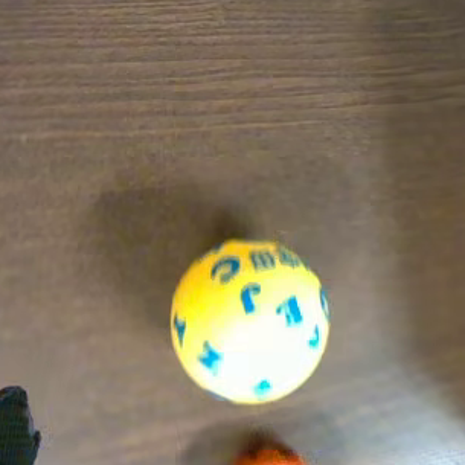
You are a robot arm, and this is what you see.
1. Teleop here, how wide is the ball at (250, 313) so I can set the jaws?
6.2 centimetres
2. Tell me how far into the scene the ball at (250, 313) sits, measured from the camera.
18.2 centimetres
